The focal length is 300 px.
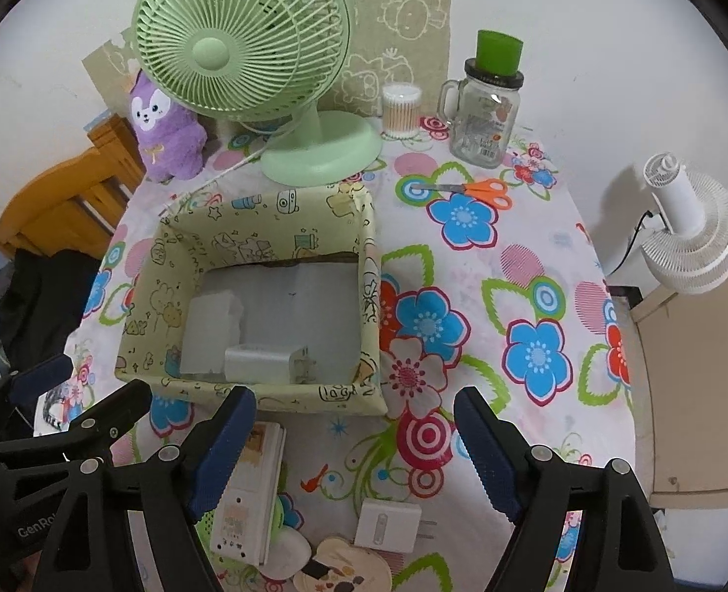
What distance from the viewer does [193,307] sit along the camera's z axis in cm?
25.7

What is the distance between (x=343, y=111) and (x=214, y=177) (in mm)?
234

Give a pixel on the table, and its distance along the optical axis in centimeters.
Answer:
(505, 269), 29.4 centimeters

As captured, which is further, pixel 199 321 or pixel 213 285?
pixel 213 285

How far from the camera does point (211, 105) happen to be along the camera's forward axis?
229mm

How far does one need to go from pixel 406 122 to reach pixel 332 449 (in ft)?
1.352

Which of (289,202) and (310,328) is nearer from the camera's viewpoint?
(289,202)

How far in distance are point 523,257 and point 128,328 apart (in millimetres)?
383

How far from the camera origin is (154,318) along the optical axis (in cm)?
21.3

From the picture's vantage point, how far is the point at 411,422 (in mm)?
235

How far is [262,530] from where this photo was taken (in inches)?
6.36

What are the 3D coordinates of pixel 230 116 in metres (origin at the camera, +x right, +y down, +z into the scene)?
(-0.137, -0.190, 0.256)

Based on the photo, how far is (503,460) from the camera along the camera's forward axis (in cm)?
7.2

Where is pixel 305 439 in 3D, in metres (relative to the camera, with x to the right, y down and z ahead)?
(-0.049, 0.121, 0.233)

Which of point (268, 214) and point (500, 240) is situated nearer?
point (268, 214)

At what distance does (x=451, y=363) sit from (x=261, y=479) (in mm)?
185

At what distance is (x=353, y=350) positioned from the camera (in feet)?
0.850

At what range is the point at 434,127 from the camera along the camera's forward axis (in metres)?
0.418
